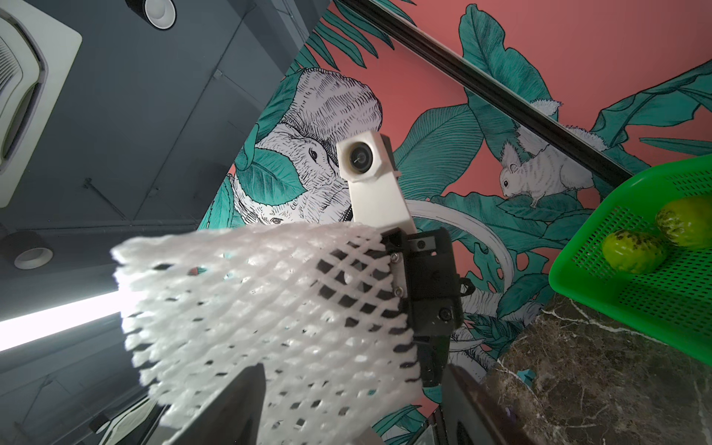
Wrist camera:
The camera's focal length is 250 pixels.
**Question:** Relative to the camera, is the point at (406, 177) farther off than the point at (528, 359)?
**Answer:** Yes

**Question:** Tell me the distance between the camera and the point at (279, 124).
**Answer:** Roughly 754 mm.

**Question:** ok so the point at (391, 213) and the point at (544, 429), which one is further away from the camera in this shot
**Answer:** The farther one is the point at (544, 429).

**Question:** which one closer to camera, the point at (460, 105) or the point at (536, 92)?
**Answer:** I'd say the point at (536, 92).

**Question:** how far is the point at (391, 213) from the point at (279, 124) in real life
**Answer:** About 670 mm.

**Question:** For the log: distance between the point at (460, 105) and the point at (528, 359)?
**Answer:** Just about 609 mm.

